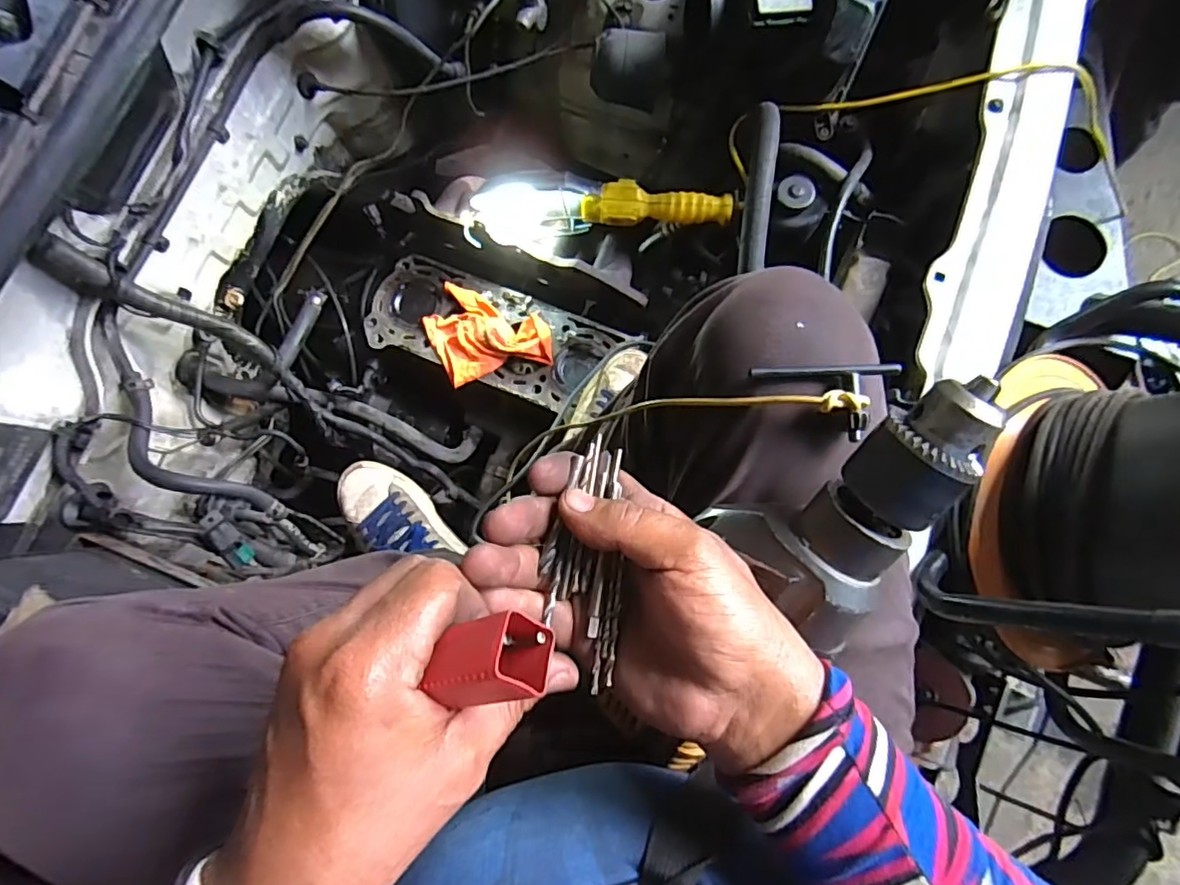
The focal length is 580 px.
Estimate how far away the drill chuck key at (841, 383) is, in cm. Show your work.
Endpoints: (748, 374), (901, 369)
Actual size ≈ 7.9 cm
Apparent size = √((901 − 748)² + (374 − 369)²) = 153 px
Distance from the camera = focal length × actual size / apparent size = 580 × 7.9 / 153 = 29.9 cm
